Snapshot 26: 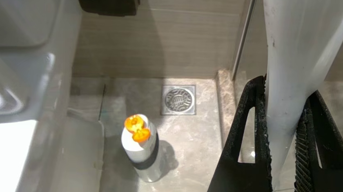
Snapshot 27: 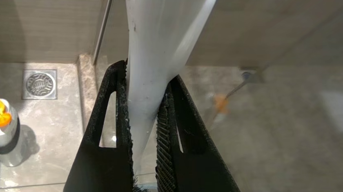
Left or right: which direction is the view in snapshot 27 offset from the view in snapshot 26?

Right

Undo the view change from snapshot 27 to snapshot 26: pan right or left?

Right

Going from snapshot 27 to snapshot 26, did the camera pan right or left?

Left

